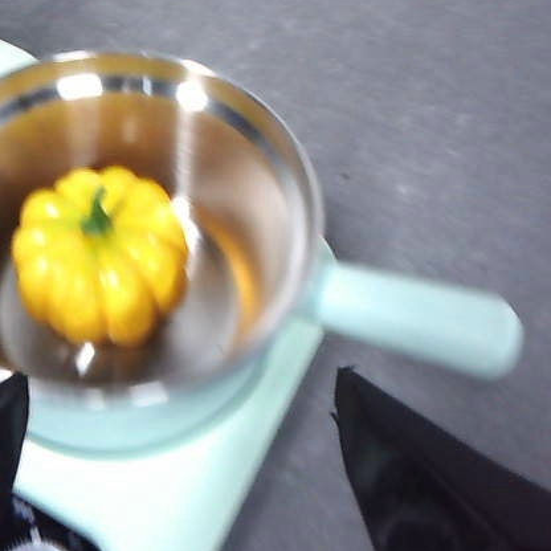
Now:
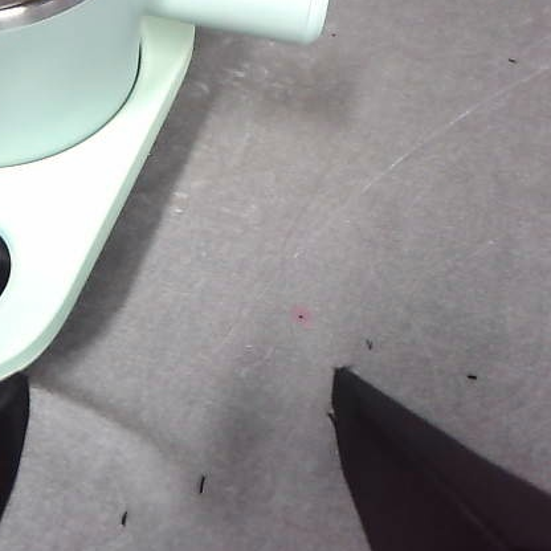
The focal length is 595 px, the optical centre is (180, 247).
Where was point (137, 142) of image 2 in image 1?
[265, 444]
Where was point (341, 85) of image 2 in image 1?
hidden
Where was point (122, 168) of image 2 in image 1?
[246, 481]
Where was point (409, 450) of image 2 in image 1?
on the gripper
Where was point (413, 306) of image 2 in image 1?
out of view
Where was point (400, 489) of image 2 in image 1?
on the gripper
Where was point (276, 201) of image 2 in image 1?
hidden
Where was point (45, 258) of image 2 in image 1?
out of view
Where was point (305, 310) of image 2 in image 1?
out of view
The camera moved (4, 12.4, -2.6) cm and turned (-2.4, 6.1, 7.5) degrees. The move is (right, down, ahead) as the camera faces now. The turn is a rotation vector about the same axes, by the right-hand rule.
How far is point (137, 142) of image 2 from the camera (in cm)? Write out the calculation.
Same point in image 1: (265, 444)
Lens distortion: small
With the camera's turn undone = (265, 444) rotated by (2.4, -6.1, -7.5) degrees = (223, 406)
Disparity in y = 406 - 142 = 264 px
Pixels from centre = 406 - 247 = 159 px
Depth = (focal length · move down - pixels from centre · move ahead) / disparity = (595 · 12.4 - 159 · (-2.6)) / 264 = (7378 - (-413.4)) / 264 = 7791.4 / 264 = 29.5 cm
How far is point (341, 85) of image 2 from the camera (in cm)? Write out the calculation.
Same point in image 1: hidden, so can't triangulate
Depth ≈ 40.0 cm
